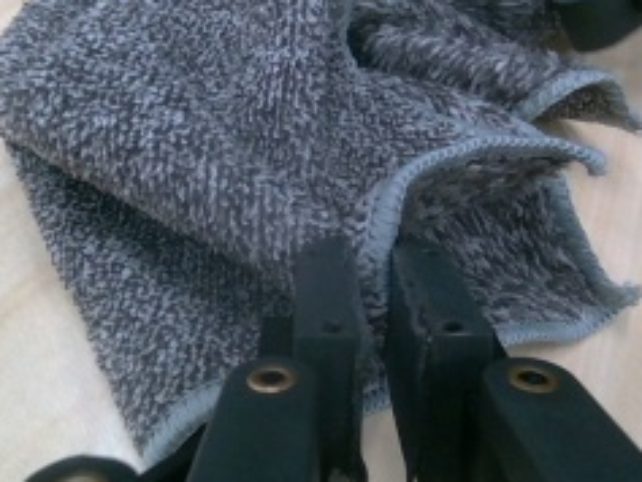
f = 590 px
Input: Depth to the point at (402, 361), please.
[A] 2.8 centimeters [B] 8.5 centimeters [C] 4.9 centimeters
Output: B
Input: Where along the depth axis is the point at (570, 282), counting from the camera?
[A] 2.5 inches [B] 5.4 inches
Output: B
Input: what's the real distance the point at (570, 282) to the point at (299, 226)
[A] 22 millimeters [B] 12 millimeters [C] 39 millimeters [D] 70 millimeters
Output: D
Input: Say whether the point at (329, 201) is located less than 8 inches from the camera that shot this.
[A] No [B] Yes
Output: B
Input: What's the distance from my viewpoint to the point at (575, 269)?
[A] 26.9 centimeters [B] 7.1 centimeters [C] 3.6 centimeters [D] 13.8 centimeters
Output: D
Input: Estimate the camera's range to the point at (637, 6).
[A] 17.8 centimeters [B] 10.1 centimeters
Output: A
